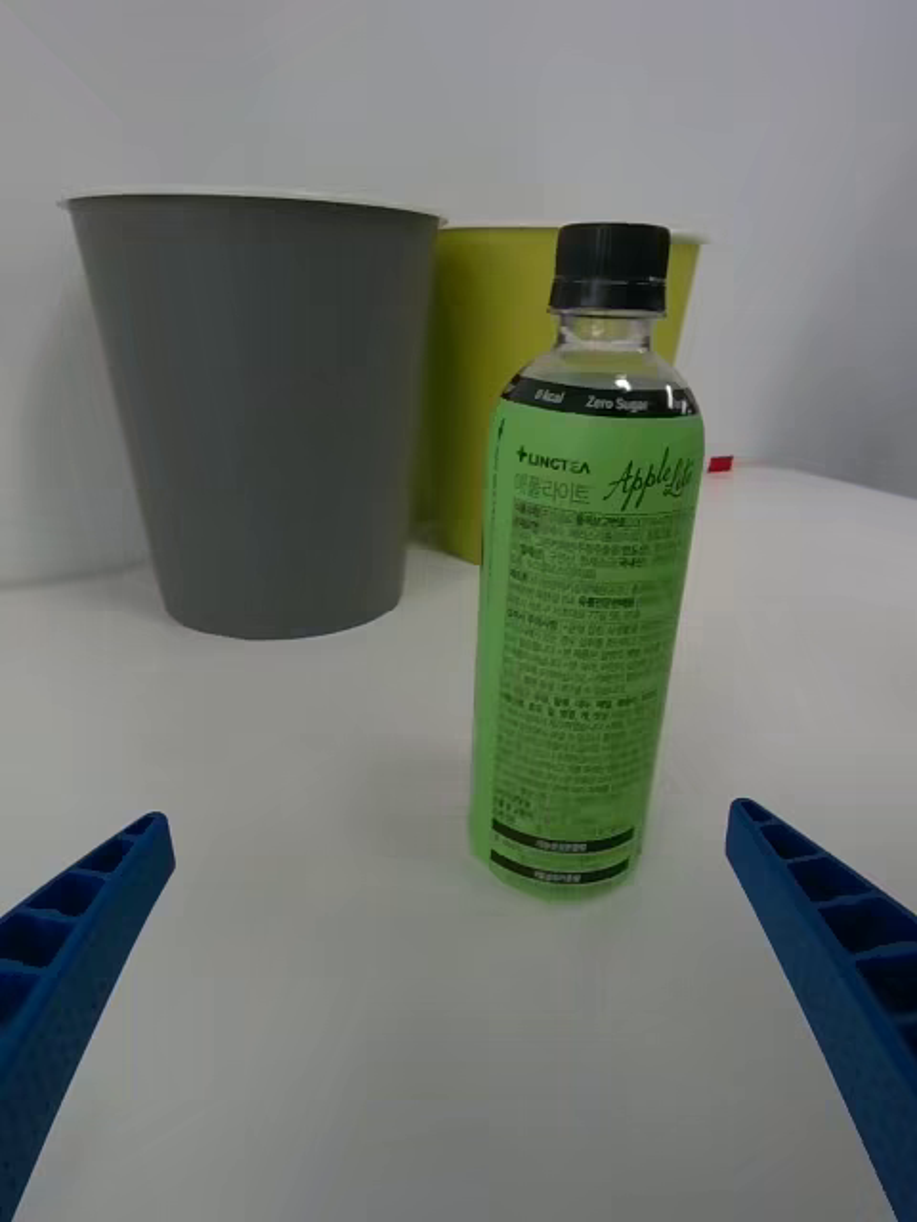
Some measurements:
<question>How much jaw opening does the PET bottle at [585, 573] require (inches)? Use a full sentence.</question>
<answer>A grasp on the PET bottle at [585, 573] requires a jaw opening of about 2.3 in.</answer>
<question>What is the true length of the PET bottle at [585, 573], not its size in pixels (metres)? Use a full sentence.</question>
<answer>Judging from the image, the PET bottle at [585, 573] is about 0.198 m long.</answer>
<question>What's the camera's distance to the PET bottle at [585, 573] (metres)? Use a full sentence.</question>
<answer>The distance from the camera to the PET bottle at [585, 573] is 0.202 m.</answer>
